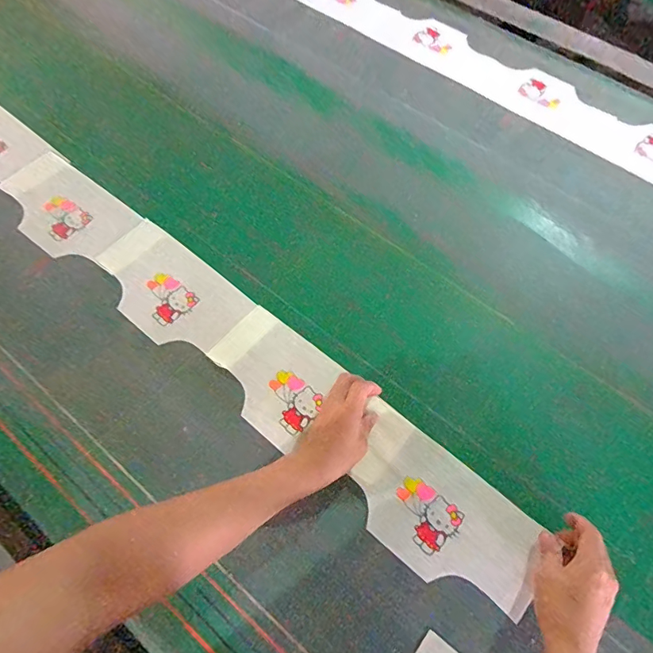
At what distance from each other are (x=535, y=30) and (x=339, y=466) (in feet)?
3.480

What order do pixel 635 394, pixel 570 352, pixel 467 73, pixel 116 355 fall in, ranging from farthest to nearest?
pixel 467 73
pixel 570 352
pixel 635 394
pixel 116 355

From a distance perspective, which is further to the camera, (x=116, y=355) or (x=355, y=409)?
(x=116, y=355)

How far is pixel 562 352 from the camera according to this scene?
802 millimetres

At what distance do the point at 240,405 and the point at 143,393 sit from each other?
0.129 meters

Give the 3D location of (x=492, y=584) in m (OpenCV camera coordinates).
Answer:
(0.189, 0.295, 0.483)

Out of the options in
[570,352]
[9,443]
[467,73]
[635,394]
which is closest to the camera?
[9,443]

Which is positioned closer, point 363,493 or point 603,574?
point 603,574

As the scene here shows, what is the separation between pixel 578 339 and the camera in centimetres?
79.0

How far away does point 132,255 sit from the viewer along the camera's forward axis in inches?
29.47

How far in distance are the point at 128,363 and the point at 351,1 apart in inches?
36.41

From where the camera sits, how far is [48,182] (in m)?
0.828

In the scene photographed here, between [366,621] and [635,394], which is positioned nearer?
[366,621]

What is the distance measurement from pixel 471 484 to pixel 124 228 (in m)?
0.662

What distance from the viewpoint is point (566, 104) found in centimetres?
84.6

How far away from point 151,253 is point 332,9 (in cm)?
77.0

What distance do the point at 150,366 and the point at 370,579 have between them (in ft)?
1.307

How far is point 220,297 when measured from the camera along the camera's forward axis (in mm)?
694

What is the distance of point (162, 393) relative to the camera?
0.623 m

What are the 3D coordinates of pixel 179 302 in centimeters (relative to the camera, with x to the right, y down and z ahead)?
(-21.3, -3.2, 69.2)

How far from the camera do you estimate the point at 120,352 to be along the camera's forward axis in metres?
0.651

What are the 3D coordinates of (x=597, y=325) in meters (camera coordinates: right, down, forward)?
(0.489, 0.000, 0.772)

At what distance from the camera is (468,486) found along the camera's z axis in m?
0.530
